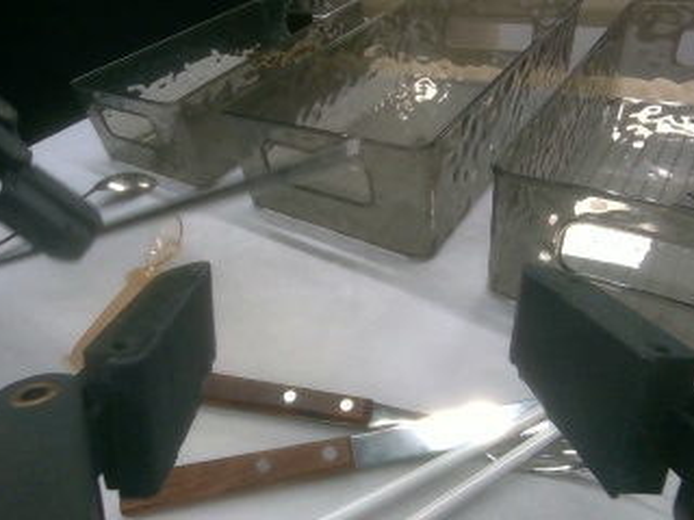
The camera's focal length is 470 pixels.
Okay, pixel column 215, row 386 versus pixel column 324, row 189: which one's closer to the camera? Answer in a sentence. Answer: Pixel column 215, row 386 is nearer the lens.
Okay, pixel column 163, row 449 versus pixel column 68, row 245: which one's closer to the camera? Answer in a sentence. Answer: Pixel column 163, row 449 is nearer the lens.
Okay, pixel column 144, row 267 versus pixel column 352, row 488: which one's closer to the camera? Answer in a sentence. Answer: Pixel column 352, row 488 is nearer the lens.
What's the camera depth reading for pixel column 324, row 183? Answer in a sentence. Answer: I'd estimate 0.293 m.
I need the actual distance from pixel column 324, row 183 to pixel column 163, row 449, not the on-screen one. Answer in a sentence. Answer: My estimate is 0.235 m.
